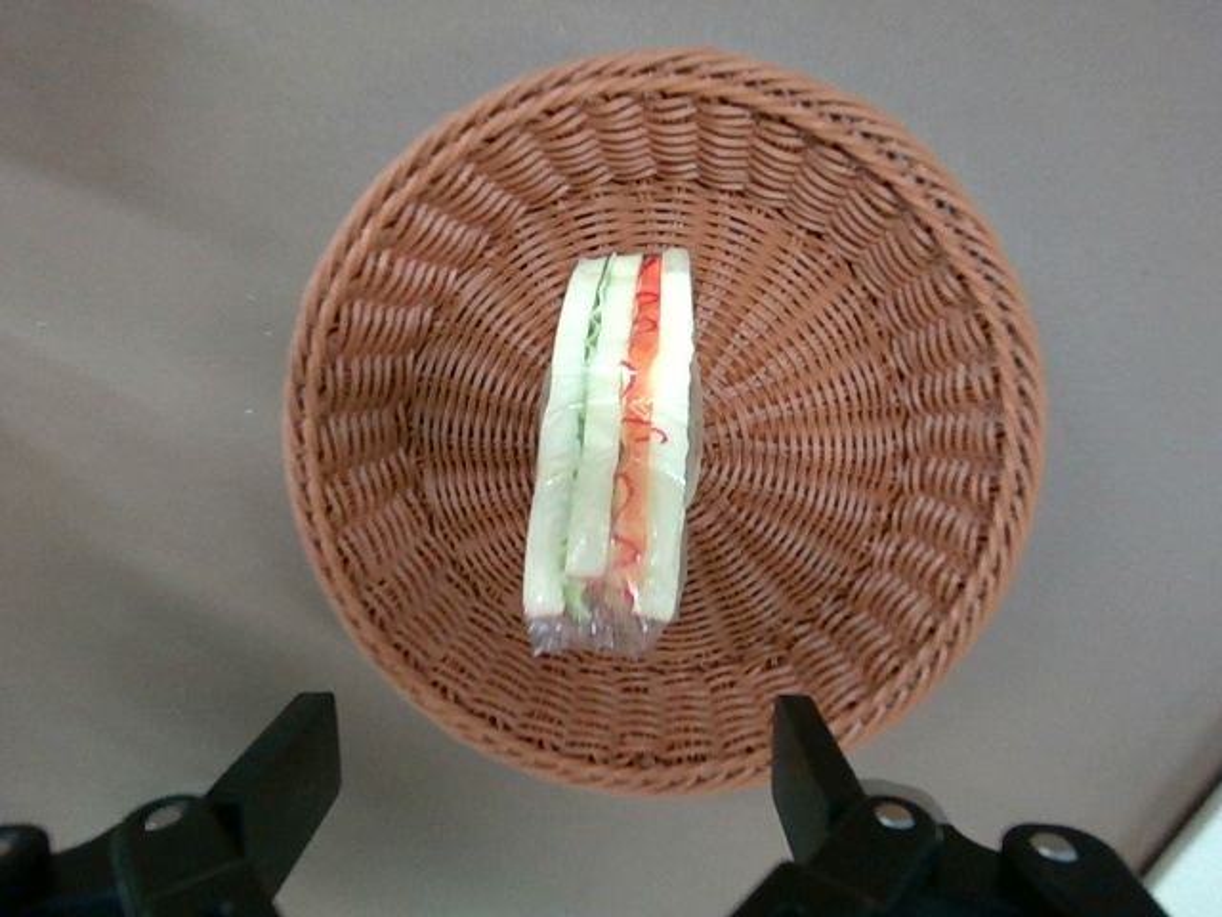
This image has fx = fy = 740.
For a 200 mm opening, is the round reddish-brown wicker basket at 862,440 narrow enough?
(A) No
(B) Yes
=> (A) No
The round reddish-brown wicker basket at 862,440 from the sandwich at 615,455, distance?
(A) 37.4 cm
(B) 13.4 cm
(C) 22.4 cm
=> (B) 13.4 cm
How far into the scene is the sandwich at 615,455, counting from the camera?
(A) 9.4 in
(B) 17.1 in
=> (A) 9.4 in
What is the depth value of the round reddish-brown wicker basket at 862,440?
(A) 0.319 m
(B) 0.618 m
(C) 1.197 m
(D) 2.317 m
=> (A) 0.319 m
